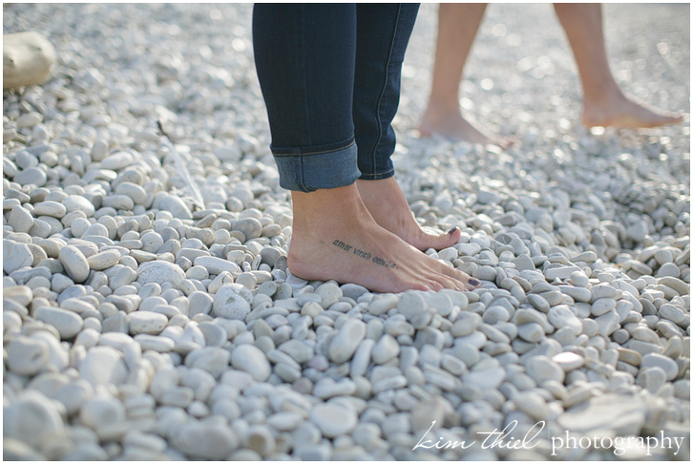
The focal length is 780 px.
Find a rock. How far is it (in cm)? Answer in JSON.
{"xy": [606, 415], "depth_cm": 87.0}
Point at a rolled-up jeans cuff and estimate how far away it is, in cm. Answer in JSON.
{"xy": [317, 166], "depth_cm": 99.4}
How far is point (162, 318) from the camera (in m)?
0.984
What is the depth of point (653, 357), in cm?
99.0
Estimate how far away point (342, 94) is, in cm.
97.3
